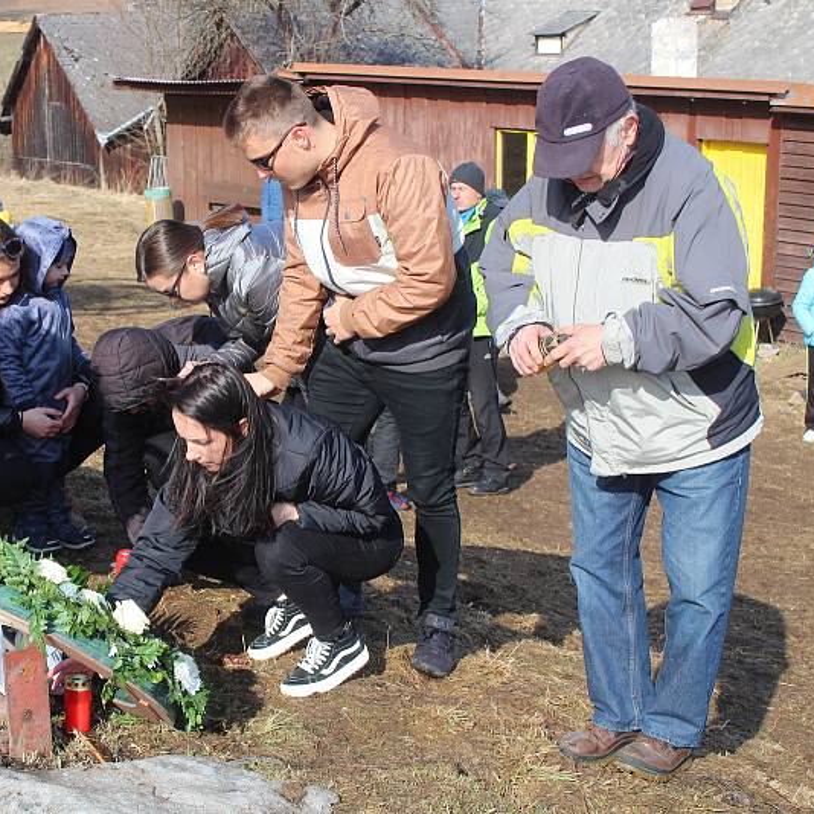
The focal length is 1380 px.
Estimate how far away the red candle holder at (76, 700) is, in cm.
376.4
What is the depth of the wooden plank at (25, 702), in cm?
357.6
